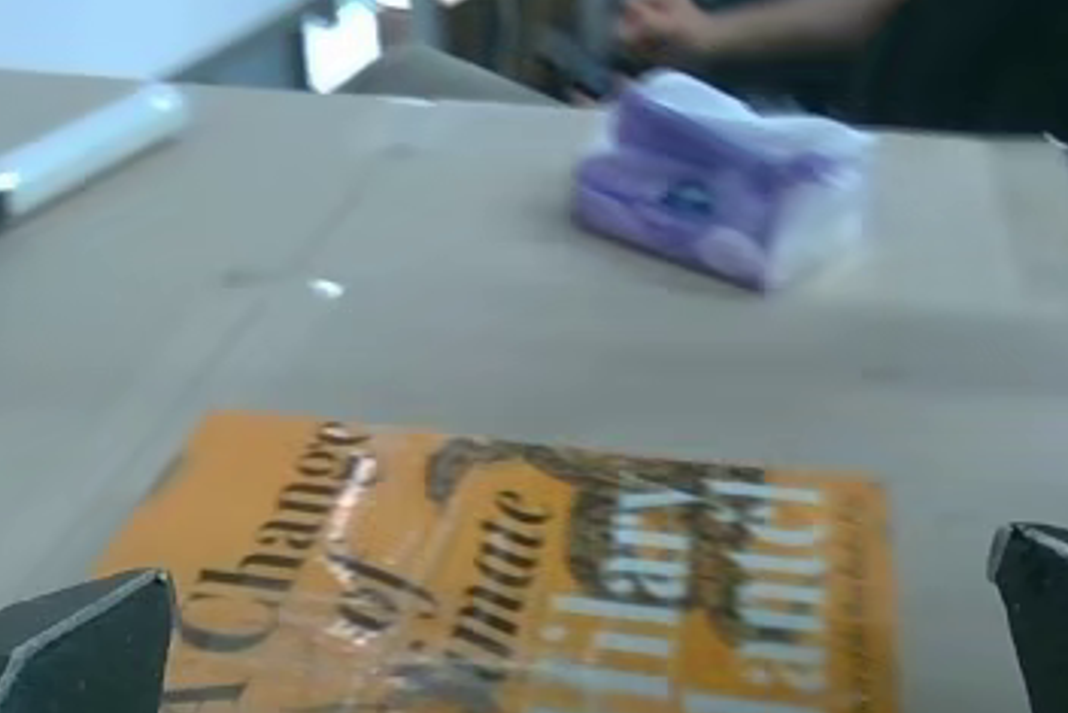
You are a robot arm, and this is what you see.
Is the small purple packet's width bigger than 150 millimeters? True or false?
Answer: False
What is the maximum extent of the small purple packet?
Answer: 132 millimeters
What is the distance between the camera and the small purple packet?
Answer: 528 millimeters
